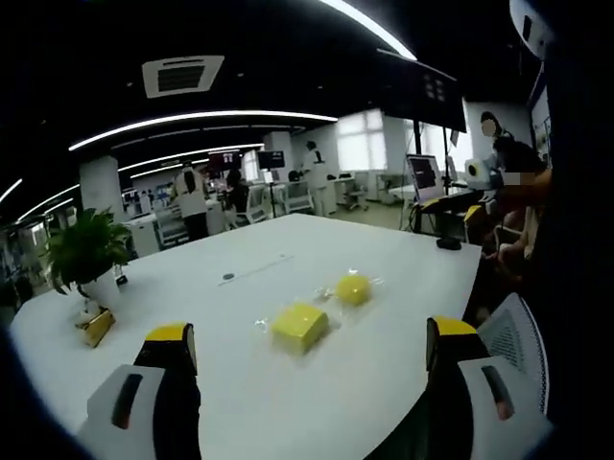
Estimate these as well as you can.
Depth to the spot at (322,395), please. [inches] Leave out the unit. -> 8.6
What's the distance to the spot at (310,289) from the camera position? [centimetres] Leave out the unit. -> 50.0
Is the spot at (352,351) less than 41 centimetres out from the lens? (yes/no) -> Yes
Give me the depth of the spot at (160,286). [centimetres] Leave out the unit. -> 54.1
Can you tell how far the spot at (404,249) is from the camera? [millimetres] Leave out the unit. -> 658
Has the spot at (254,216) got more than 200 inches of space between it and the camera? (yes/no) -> No
